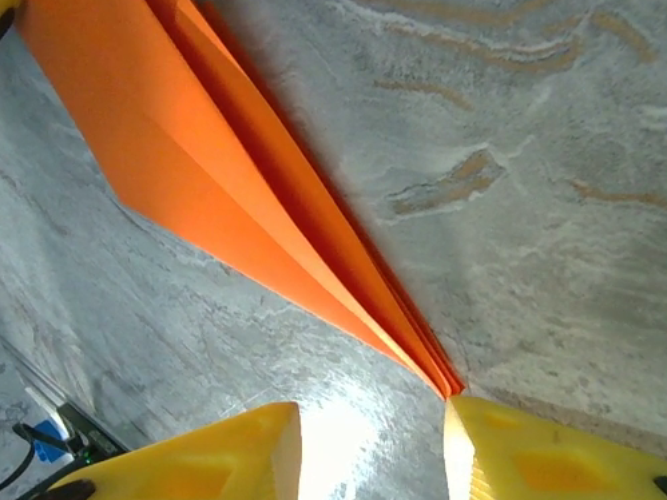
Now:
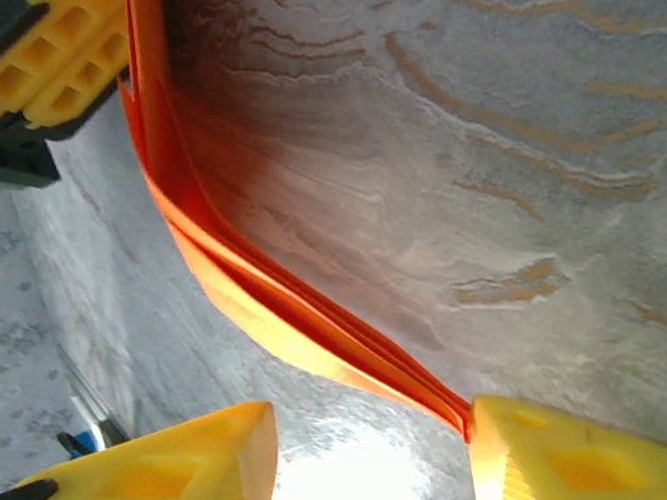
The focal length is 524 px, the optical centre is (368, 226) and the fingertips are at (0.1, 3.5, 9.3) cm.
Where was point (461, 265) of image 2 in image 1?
[394, 173]
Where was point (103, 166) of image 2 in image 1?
[9, 134]
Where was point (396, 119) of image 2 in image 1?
[307, 24]
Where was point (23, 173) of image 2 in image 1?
out of view
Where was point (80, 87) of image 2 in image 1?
out of view
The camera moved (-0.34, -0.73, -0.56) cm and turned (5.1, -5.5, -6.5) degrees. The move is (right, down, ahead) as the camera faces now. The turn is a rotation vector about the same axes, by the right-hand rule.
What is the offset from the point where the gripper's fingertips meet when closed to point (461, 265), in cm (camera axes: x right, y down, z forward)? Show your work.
Match in image 1: (394, 173)
Lens distortion: small
With the camera's turn undone = (394, 173) rotated by (-5.1, 5.5, 6.5) degrees = (448, 226)
Shift in y = 226 − 265 = -39 px
Pixels from centre = 226 − 226 = 0 px
Depth = (focal length × move down − pixels from centre × move ahead) ÷ shift = (524 × (-0.73) − 0 × (-0.56)) ÷ (-39) = (-382.52 − 0) ÷ (-39) = -382.52 ÷ (-39) = 9.8 cm
Right of the camera = (x − centre x) × depth ÷ focal length = (461 − 368) × 9.8 ÷ 524 = 1.7 cm
Down from the camera = (y − centre y) × depth ÷ focal length = (265 − 226) × 9.8 ÷ 524 = 0.7 cm
Offset = (right, down, depth) − fingertips = (1.7, 0.7, 9.8) − (0.1, 3.5, 9.3) = (1.6, -2.8, 0.5) cm
Would the fingertips close on that exact spot? no
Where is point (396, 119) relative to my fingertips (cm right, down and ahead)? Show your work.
Match in image 1: (307, 24)
Lens distortion: small
With the camera's turn undone = (307, 24) rotated by (-5.1, 5.5, 6.5) degrees = (378, 74)
Shift in y = 74 − 119 = -45 px
Pixels from centre = 74 − 226 = -152 px
Depth = (focal length × move down − pixels from centre × move ahead) ÷ shift = (524 × (-0.73) − (-152) × (-0.56)) ÷ (-45) = (-382.52 − 85.12) ÷ (-45) = -467.64 ÷ (-45) = 10.4 cm
Right of the camera = (x − centre x) × depth ÷ focal length = (396 − 368) × 10.4 ÷ 524 = 0.6 cm
Down from the camera = (y − centre y) × depth ÷ focal length = (119 − 226) × 10.4 ÷ 524 = -2.1 cm
Offset = (right, down, depth) − fingertips = (0.6, -2.1, 10.4) − (0.1, 3.5, 9.3) = (0.5, -5.6, 1.1) cm
Would the fingertips close on that exact spot? no
